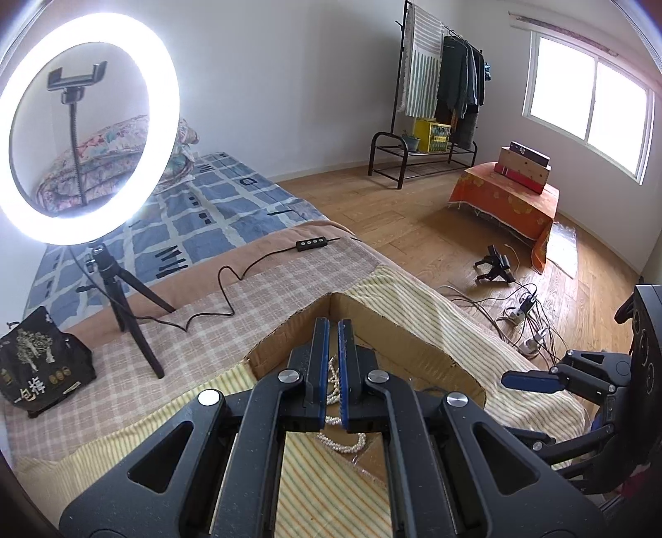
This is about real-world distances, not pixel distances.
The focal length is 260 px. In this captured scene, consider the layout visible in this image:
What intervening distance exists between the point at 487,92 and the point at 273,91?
8.411 ft

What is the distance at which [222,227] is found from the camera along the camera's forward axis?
25.19 inches

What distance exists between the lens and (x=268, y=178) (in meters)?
1.68

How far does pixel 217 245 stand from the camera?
1.870 ft

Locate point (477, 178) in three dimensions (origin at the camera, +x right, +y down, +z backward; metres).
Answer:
(0.903, -0.511, -1.345)

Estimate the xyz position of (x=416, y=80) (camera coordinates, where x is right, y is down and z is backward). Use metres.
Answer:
(0.621, -1.327, -1.459)

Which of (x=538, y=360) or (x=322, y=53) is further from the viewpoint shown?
(x=322, y=53)

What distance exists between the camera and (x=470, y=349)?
1.174 feet

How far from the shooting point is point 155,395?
0.850 feet

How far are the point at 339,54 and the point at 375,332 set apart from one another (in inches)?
74.98

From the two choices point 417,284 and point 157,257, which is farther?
point 157,257

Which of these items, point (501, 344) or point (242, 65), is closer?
point (501, 344)

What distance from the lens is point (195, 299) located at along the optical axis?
1.347ft

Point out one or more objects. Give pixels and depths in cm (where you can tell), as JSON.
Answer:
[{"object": "pearl necklace", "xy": [333, 381]}, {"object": "box", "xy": [331, 302], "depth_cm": 36.7}]

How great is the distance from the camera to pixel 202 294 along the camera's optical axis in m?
0.42

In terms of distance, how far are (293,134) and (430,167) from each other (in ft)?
4.72

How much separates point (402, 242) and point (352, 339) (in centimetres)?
117.0

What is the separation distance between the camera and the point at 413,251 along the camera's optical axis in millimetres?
1157
